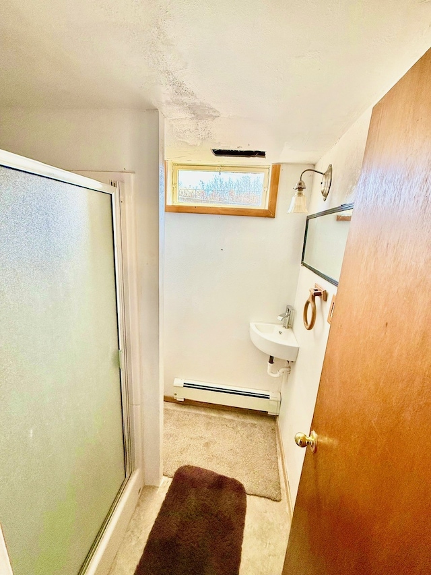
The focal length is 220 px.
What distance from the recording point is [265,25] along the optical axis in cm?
57

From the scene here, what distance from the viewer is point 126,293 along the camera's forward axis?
1.18 meters

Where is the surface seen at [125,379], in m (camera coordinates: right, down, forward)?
(-0.51, 0.51, 1.26)

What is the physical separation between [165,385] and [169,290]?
3.26 ft

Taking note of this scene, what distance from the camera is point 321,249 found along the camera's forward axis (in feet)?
4.54

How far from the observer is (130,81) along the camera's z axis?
84 centimetres

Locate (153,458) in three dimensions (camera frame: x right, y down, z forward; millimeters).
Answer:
(-402, 1117, 1461)

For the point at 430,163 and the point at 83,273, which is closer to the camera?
the point at 430,163

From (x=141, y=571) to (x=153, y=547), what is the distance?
0.11 meters

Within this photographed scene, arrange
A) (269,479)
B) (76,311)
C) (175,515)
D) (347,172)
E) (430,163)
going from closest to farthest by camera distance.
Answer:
1. (430,163)
2. (76,311)
3. (347,172)
4. (175,515)
5. (269,479)

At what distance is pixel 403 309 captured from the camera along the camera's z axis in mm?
448

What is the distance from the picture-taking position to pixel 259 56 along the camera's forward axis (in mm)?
674

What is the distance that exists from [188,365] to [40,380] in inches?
62.2

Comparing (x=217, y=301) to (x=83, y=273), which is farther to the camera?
(x=217, y=301)

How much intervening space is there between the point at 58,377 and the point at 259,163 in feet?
6.20

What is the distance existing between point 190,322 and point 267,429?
119 centimetres

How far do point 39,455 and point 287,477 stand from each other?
1522 millimetres

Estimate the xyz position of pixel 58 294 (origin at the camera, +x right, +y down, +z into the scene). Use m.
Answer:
(-0.54, 0.02, 0.77)

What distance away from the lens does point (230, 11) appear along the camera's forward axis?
54 centimetres

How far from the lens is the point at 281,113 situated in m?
1.00

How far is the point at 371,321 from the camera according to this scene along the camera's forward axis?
21.7 inches

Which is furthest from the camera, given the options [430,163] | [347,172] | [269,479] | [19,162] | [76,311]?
[269,479]
